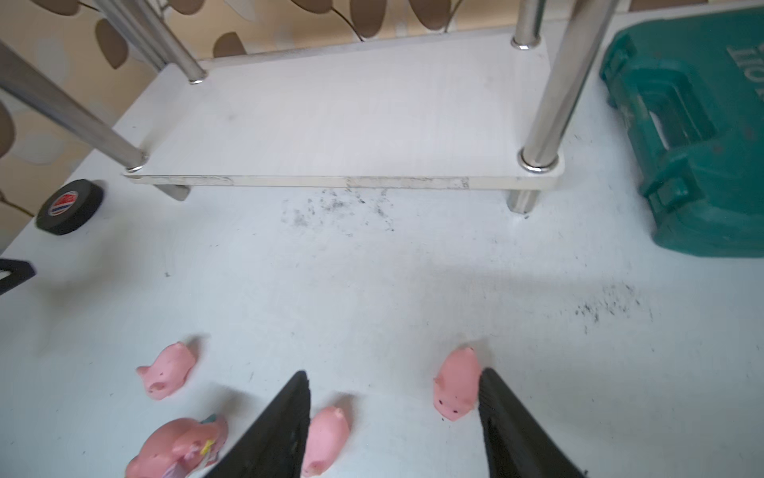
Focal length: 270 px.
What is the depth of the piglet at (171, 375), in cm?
26.3
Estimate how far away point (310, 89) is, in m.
0.37
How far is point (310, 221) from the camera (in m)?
0.34
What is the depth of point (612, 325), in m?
0.22
